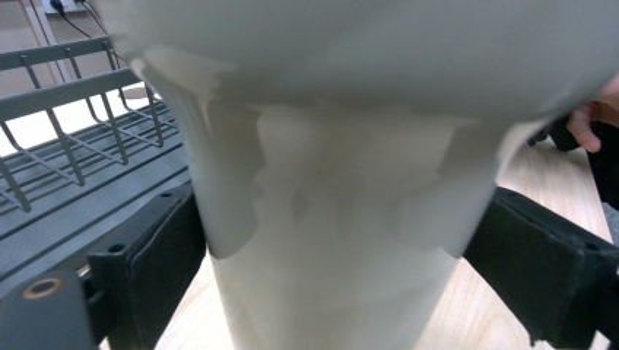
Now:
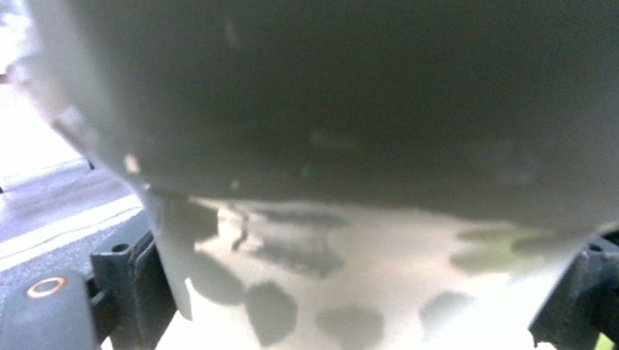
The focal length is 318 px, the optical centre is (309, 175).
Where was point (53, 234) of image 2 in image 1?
out of view
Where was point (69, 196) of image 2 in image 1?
out of view
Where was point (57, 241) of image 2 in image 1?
out of view
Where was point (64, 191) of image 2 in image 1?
out of view
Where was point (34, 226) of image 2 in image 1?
out of view
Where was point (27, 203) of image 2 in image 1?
out of view
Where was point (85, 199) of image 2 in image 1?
out of view
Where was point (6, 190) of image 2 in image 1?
out of view
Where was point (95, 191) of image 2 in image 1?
out of view
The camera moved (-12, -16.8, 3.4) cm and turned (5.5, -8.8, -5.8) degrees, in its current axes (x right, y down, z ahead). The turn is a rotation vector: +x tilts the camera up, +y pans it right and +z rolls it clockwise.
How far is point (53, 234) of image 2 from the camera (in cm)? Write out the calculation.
In image 1: out of view, so can't triangulate
Depth by eye ~ 139.6 cm
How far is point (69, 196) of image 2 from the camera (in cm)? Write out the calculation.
In image 1: out of view, so can't triangulate
Depth by eye ~ 164.6 cm
